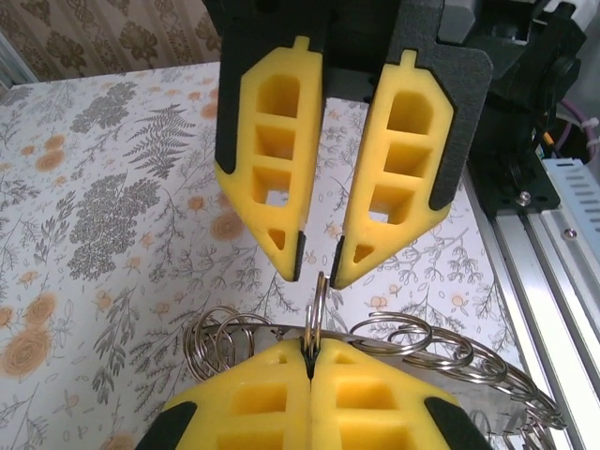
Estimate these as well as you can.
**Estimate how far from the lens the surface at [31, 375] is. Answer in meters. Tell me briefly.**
Depth: 0.322 m.

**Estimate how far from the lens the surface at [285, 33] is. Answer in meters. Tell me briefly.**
Depth: 0.094 m.

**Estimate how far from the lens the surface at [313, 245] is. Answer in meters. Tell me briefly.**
Depth: 0.368 m.

